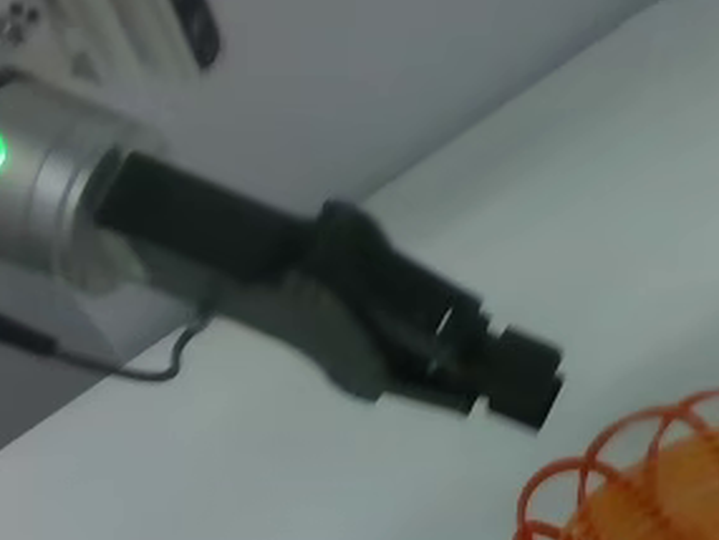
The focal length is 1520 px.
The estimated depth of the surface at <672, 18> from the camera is 90 cm.
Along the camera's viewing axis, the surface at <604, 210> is 73 cm out.
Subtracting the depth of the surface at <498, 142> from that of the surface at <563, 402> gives -29 cm.
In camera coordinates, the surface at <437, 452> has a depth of 62 cm.
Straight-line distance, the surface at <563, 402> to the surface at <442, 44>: 37 cm.
